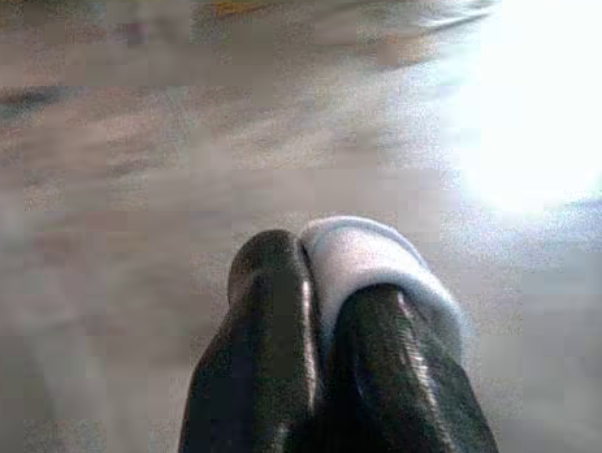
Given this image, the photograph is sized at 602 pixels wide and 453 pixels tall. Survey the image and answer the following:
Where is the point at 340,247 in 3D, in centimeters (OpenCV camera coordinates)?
(0.6, 0.3, 8.2)

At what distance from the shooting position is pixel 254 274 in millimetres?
77

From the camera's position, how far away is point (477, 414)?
61 mm

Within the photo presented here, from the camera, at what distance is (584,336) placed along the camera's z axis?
3.072 feet

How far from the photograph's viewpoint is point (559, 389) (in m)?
0.87

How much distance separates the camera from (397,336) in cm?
6.4

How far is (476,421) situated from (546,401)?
3.003 ft

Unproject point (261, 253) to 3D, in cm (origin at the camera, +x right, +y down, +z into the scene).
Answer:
(-0.6, 0.4, 8.2)

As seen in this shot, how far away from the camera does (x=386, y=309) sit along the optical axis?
67 millimetres

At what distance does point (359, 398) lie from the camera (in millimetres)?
61

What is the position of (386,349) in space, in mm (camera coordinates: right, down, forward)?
(10, 14, 62)

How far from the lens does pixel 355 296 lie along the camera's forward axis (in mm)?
71

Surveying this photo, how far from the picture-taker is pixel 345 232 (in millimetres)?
86

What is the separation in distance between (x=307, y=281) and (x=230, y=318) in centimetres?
1.2
